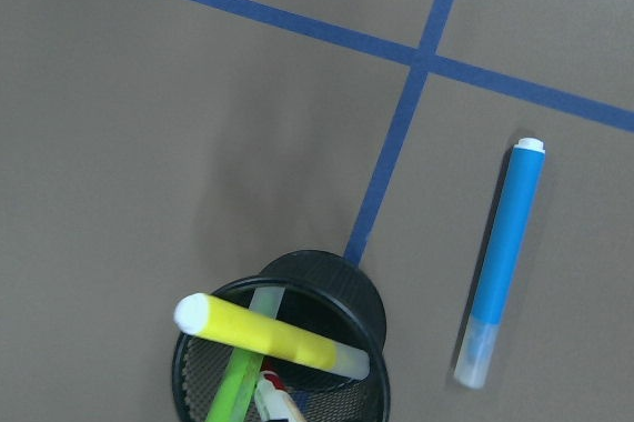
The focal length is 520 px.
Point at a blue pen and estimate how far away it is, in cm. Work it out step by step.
Position in the image: (529, 153)
Edges: (466, 386), (532, 138)
Size in the image = sqrt((532 - 466)^2 + (386 - 138)^2) = 257 px
Actual size: about 13.4 cm
Depth = focal length * actual size / size in the image = 520 * 13.4 / 257 = 27.1 cm
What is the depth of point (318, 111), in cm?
29.7
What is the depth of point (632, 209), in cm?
26.2
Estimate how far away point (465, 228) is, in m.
0.279
